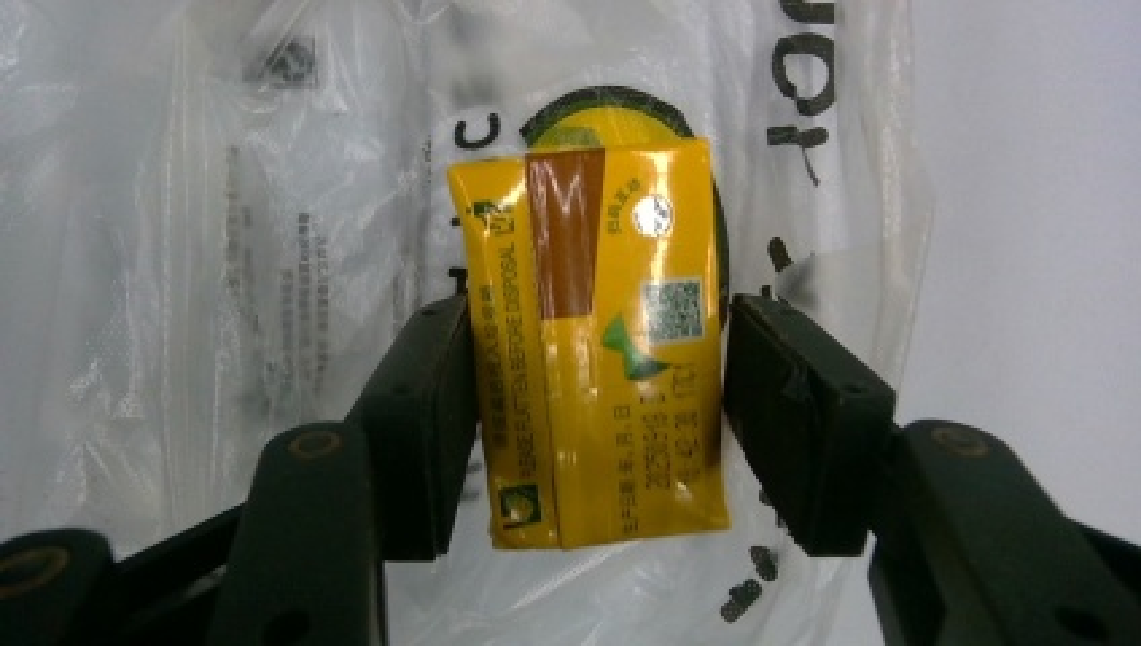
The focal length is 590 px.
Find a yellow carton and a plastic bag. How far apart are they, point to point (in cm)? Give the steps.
Yellow carton: at (587, 222), depth: about 7.4 cm
Plastic bag: at (232, 141), depth: about 17.5 cm
Offset in the image plane: about 11.2 cm
Depth offset = 17.5 - 7.4 = 10.1 cm
Straight-line distance = sqrt(offset in the image plane^2 + depth offset^2) = sqrt(11.2^2 + 10.1^2) = 15.1 cm
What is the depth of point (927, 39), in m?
0.200
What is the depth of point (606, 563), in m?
0.203
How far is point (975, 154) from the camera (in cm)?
20.7
